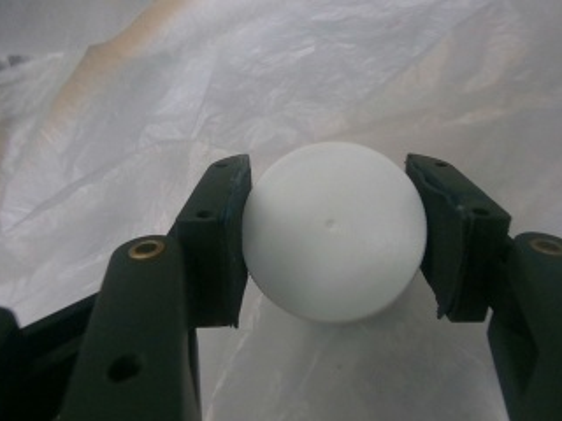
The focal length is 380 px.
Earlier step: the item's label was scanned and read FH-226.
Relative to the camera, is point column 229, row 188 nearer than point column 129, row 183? yes
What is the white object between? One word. Jaws
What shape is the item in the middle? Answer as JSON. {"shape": "round"}
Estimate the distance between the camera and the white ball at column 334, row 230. about 9.3 centimeters
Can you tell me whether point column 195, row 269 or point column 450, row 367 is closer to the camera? point column 195, row 269
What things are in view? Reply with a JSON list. ["white round object", "dark gripper jaws", "translucent plastic sheet"]
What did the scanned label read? It read FH-226.
